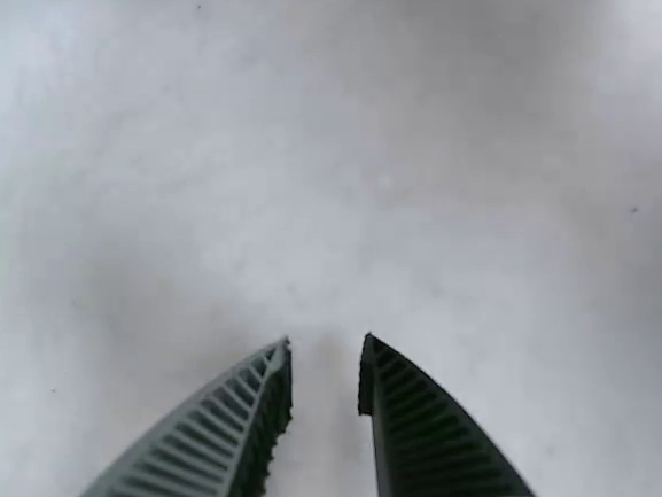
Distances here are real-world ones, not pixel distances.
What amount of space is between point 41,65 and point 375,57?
0.134m

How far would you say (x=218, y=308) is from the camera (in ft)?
0.557

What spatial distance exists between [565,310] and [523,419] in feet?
0.103

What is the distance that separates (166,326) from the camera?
0.573 feet

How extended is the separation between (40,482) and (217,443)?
0.435 ft

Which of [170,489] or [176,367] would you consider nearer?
[170,489]

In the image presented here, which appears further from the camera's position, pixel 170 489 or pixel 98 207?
pixel 98 207

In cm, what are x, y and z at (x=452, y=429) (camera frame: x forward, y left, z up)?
(8.9, -2.1, -3.1)

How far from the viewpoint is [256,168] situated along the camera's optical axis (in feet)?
0.563

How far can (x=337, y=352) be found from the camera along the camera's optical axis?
15.6 centimetres

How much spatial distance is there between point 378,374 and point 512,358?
5.3 centimetres

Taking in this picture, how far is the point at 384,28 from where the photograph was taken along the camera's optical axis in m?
0.164

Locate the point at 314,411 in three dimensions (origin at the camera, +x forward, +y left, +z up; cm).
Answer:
(15.6, 0.5, -4.9)

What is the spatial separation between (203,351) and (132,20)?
0.408ft

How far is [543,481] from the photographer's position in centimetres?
13.5

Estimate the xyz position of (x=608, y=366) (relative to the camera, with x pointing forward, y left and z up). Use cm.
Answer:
(13.6, -7.2, -3.1)

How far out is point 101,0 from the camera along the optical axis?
194 millimetres

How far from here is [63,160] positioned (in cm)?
19.6

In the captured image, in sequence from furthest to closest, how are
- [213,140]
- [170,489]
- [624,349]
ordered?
[213,140] > [624,349] > [170,489]

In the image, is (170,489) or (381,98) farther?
(381,98)

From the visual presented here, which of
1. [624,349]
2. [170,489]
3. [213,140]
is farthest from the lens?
[213,140]

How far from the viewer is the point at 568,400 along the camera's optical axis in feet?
0.450

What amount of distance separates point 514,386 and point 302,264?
0.071 meters
